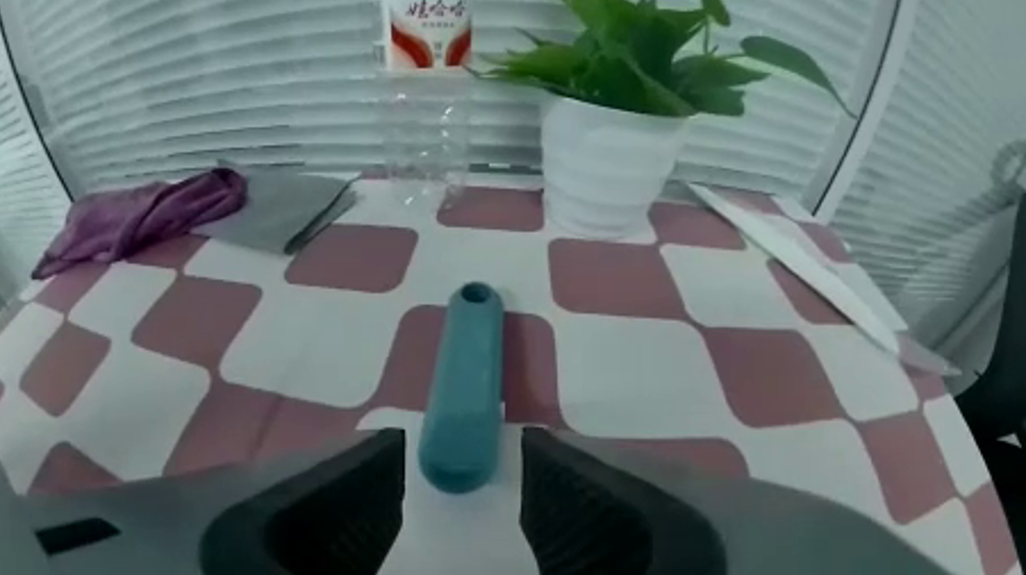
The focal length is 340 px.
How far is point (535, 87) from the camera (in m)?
0.192
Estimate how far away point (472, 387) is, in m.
0.139
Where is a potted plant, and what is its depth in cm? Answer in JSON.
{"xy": [631, 114], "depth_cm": 16.8}
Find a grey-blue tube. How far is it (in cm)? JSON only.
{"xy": [458, 437], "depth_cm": 12.2}
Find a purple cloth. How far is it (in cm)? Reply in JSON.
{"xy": [214, 194], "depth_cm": 26.7}
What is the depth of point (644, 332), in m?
0.179
